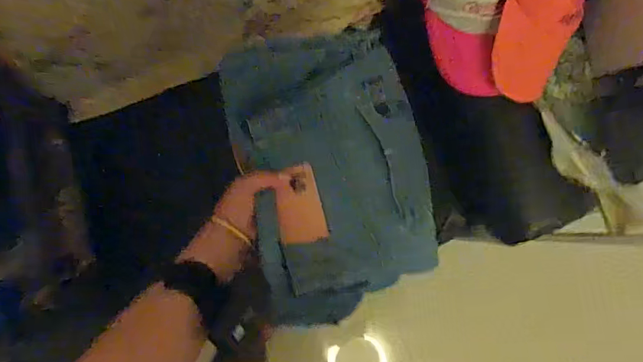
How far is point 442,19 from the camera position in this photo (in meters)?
0.60

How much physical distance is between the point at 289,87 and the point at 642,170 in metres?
0.49

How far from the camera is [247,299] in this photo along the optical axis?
457 millimetres

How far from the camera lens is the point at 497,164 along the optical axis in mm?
820

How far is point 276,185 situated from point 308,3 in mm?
371

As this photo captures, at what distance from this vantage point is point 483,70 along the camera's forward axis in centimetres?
61.6

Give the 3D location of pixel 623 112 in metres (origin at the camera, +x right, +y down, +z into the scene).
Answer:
(0.406, -0.092, 0.610)

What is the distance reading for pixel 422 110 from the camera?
0.85m

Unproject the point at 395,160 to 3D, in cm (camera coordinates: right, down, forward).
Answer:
(8.1, -2.2, 50.1)

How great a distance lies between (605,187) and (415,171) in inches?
12.46

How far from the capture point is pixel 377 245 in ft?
1.66

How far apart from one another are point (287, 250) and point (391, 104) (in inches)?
7.73

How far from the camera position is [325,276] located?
0.49m

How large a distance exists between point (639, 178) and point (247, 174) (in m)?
0.53

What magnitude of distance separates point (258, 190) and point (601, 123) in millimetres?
478

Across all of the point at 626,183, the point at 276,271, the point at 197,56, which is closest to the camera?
the point at 276,271

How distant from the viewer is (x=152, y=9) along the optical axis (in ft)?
2.17

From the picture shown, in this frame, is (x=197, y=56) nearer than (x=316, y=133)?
No

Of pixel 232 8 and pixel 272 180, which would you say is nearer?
pixel 272 180

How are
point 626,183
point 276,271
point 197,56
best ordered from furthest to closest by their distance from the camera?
point 197,56 → point 626,183 → point 276,271

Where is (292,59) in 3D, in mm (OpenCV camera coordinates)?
(-31, -133, 496)

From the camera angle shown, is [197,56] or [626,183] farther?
[197,56]

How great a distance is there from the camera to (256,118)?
0.49m
